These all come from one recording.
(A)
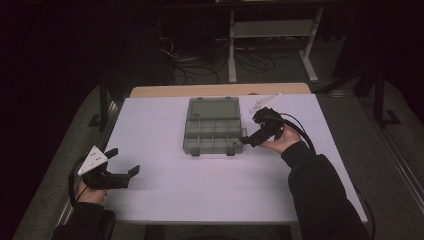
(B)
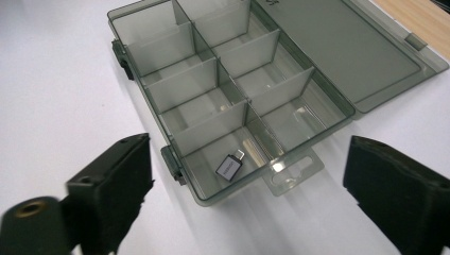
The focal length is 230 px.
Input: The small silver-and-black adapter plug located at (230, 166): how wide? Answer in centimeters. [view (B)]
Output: 1.4 cm
